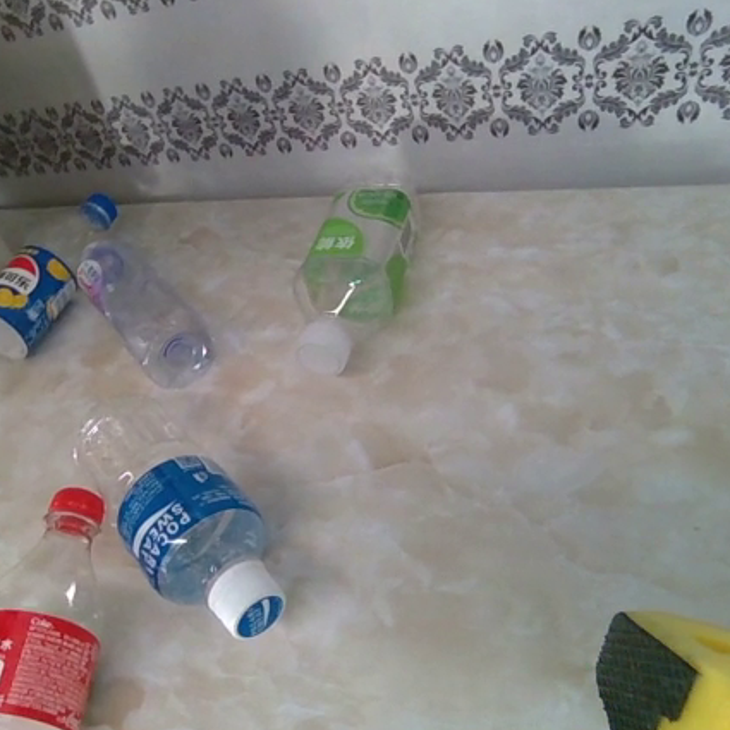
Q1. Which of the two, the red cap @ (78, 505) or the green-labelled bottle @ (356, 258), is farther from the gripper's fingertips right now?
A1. the green-labelled bottle

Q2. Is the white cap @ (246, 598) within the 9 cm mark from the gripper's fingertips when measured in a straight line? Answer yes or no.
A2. no

